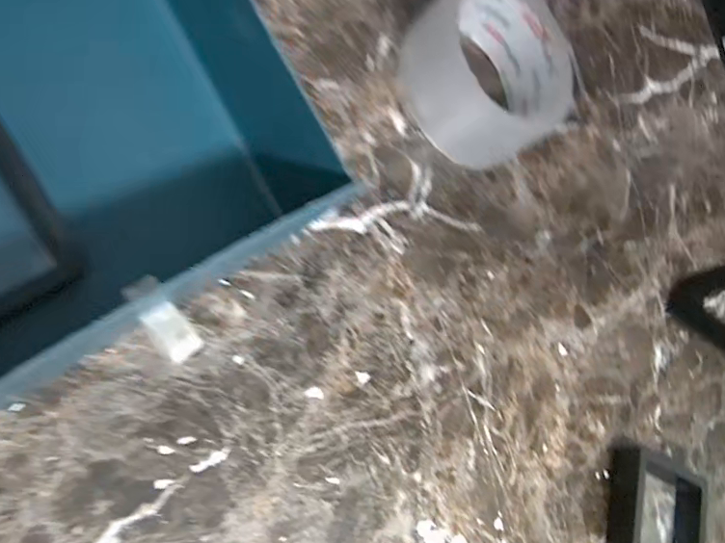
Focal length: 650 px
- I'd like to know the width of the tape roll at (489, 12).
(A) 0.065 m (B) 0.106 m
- B
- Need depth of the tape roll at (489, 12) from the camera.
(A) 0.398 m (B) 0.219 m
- A
